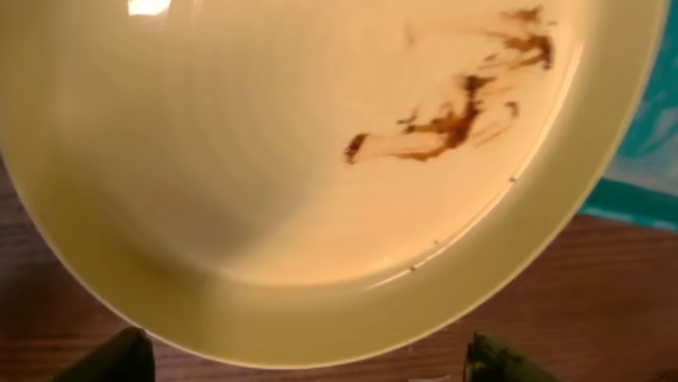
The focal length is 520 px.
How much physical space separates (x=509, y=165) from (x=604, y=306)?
172 millimetres

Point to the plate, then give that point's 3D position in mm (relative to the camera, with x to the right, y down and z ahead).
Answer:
[308,122], at (-9, -20, 149)

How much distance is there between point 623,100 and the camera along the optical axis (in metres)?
0.181

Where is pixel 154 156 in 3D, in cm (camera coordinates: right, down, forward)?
(-4.9, -0.9, 13.4)

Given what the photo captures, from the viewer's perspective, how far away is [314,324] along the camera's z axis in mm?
179

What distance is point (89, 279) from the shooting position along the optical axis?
0.128m

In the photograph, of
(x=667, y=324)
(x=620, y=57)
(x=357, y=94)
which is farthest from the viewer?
(x=667, y=324)

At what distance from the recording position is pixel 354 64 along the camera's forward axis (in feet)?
0.480

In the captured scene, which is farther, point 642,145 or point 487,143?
point 642,145

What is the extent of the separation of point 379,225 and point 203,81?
0.080 meters

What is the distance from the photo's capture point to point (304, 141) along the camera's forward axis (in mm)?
152

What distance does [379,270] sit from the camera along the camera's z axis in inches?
7.47

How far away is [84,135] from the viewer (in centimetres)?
12.1

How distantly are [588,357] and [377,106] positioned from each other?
27.3 cm

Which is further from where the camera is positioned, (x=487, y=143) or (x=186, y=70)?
(x=487, y=143)

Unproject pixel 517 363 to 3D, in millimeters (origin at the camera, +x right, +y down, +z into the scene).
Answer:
(27, 26, 81)

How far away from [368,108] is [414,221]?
5.1cm

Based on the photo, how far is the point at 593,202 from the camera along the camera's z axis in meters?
0.228
